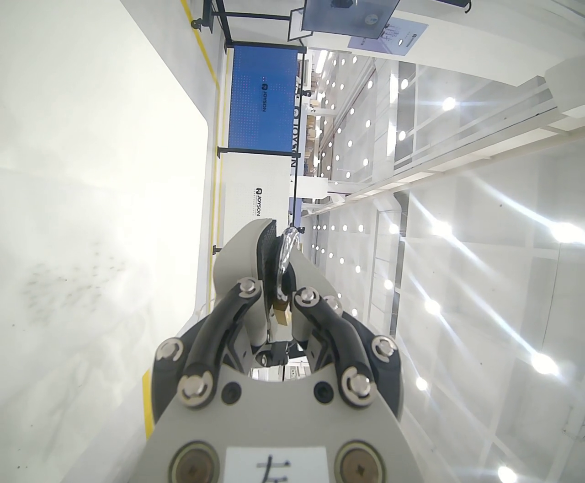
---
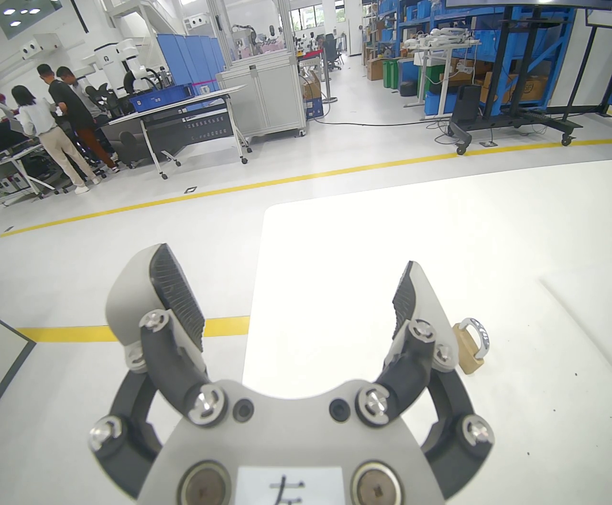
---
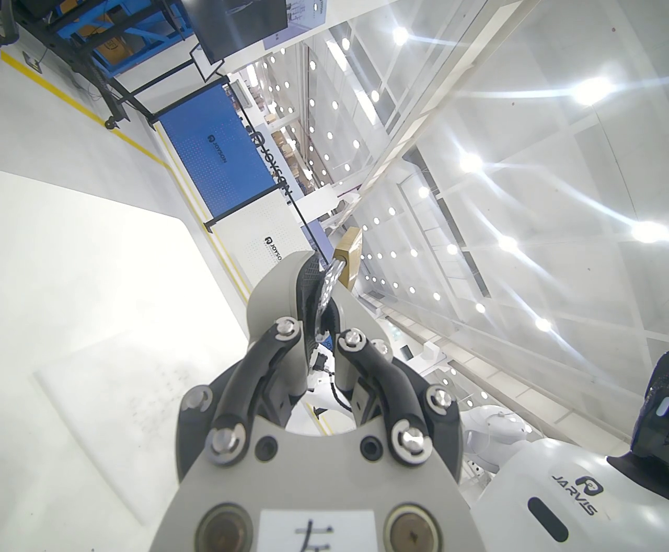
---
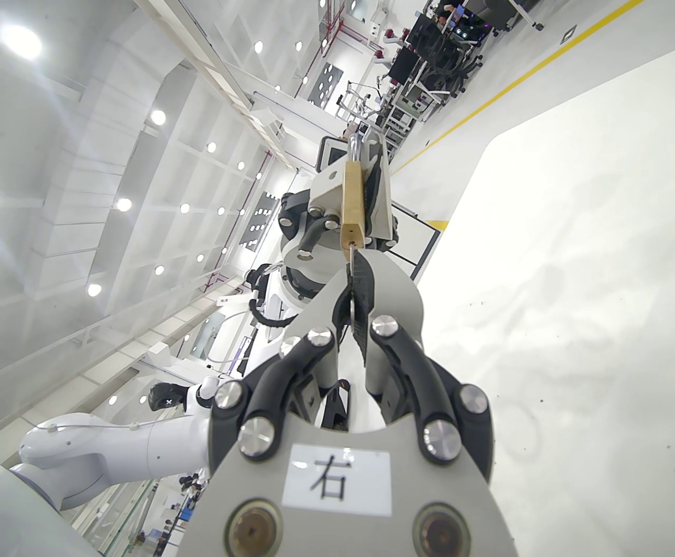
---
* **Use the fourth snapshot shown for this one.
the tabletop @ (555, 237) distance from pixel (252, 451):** 0.38 meters
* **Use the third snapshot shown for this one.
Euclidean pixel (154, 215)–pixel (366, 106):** 6.42 meters
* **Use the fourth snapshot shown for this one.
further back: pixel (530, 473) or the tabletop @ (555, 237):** the tabletop @ (555, 237)
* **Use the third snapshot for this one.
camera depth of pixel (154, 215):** 0.59 meters
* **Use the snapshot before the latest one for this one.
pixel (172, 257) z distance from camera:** 0.58 meters
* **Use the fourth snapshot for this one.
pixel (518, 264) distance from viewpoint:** 0.33 meters
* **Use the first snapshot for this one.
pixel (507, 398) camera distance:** 4.57 meters
